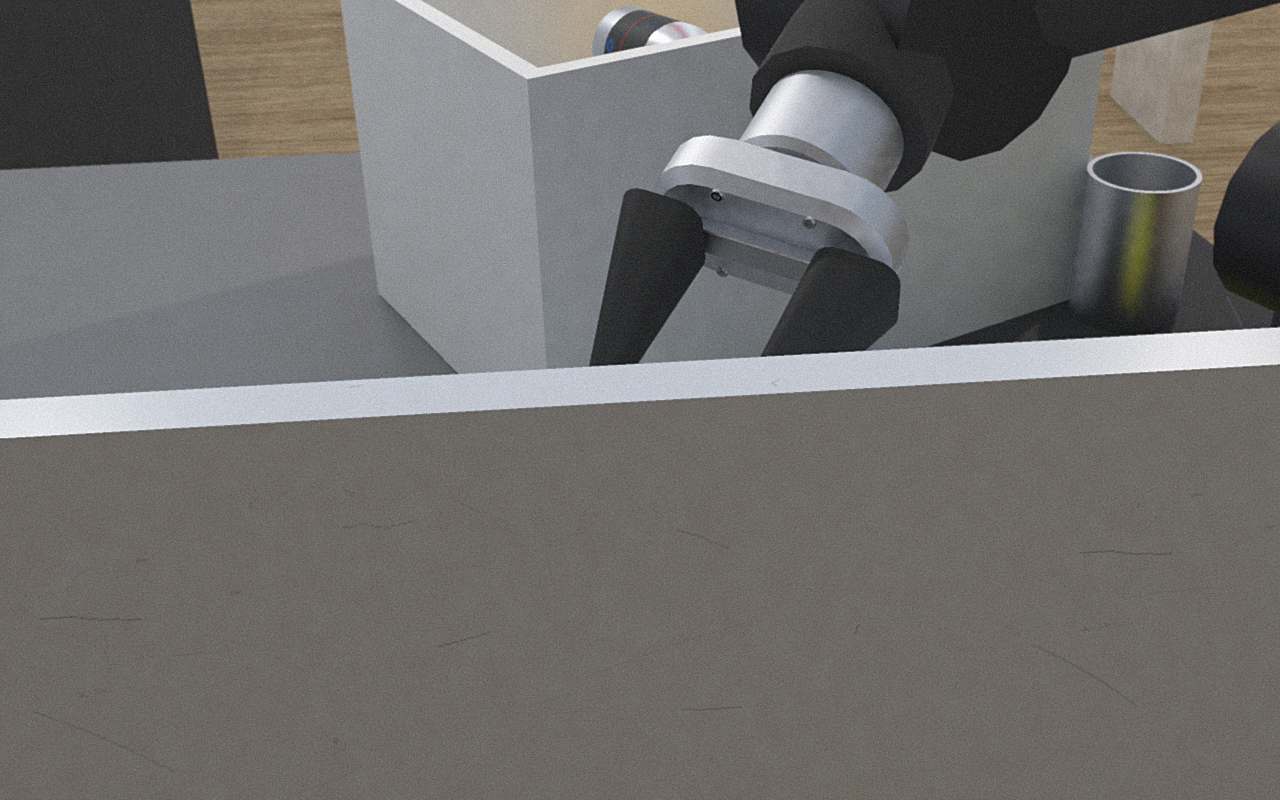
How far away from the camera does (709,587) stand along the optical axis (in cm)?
42.0

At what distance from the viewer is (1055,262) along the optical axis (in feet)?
3.091

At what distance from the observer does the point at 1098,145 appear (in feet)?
12.348

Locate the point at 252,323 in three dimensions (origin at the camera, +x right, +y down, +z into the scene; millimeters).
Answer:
(-255, -50, 970)

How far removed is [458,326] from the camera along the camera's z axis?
87.7 centimetres

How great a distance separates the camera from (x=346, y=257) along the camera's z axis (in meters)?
1.055

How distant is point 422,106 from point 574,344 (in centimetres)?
16.9

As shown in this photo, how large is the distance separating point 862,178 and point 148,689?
0.278m

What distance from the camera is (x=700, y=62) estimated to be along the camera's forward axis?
0.739 metres

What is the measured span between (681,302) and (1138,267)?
29.8cm

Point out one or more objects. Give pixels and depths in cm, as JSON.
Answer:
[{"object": "mug", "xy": [1133, 242], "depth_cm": 89.1}]

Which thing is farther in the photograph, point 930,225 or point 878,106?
point 930,225

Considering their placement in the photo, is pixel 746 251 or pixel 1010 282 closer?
pixel 746 251

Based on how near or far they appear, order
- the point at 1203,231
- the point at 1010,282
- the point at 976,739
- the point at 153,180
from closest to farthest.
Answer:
the point at 976,739, the point at 1010,282, the point at 153,180, the point at 1203,231

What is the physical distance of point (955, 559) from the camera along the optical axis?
42.1 centimetres

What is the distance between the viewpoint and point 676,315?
0.802 m

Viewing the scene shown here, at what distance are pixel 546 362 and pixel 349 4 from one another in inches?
10.93

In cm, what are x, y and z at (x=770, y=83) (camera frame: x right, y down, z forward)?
(4.9, -11.8, 54.9)
